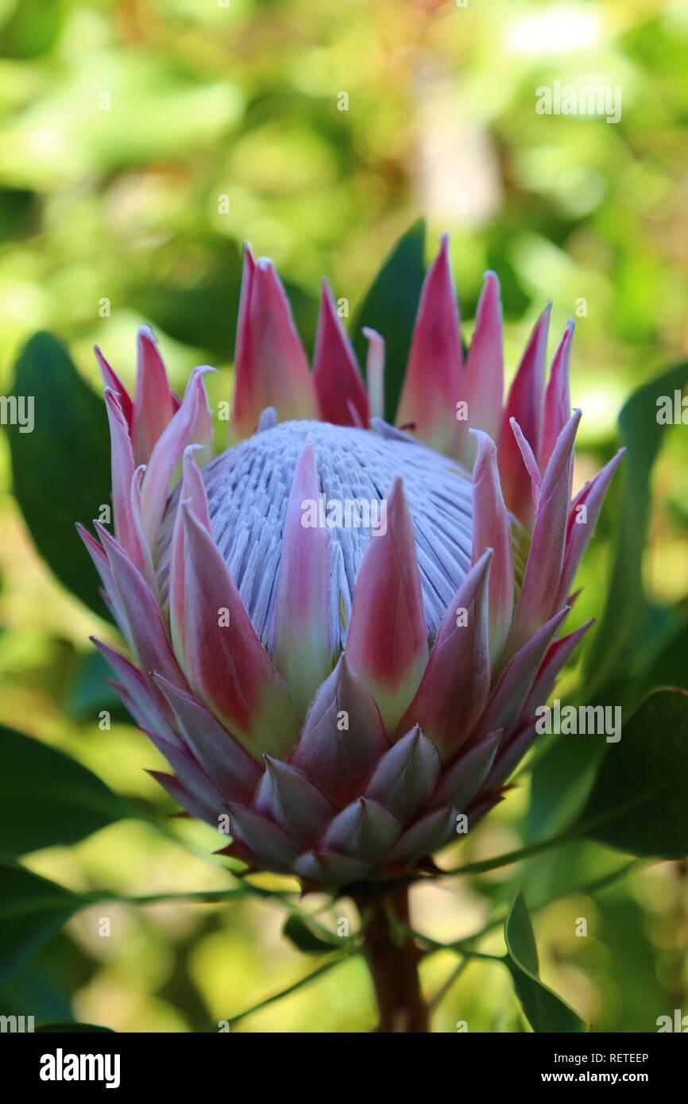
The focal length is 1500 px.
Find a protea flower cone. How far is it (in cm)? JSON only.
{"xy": [347, 580], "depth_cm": 35.6}
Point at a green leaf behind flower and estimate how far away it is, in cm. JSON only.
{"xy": [59, 461], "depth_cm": 45.5}
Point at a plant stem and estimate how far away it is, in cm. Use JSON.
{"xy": [392, 959], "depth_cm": 40.2}
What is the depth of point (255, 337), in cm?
41.2
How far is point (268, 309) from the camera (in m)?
0.412
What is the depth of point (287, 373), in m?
0.416
